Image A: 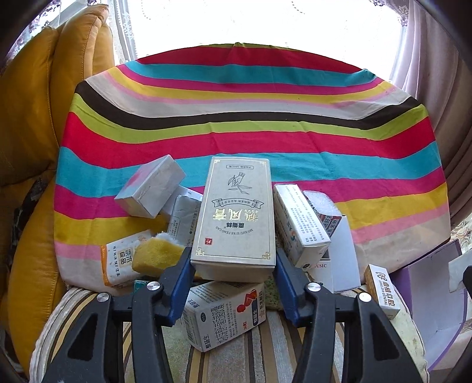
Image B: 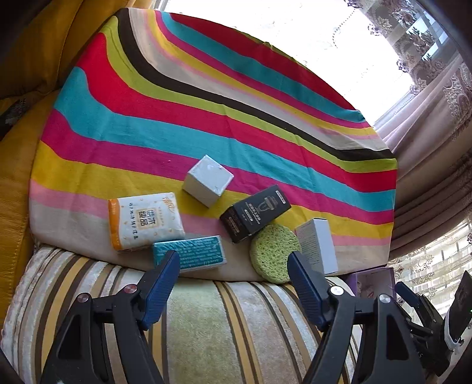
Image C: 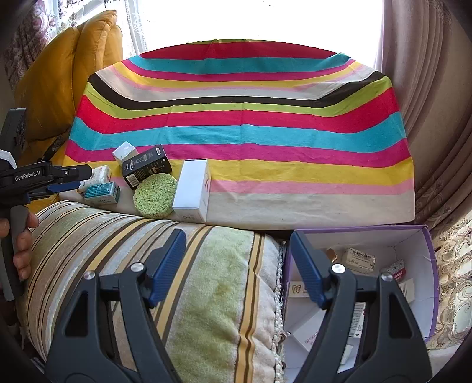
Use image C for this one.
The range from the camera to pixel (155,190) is 10.4 inches.
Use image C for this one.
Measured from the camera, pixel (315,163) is 12.1 inches away.
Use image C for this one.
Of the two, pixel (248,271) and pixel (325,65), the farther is pixel (325,65).
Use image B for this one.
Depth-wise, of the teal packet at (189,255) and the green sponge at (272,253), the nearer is the teal packet.
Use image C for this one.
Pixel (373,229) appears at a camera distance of 8.8 inches.
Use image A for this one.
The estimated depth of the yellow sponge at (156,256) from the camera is 5.1 inches.
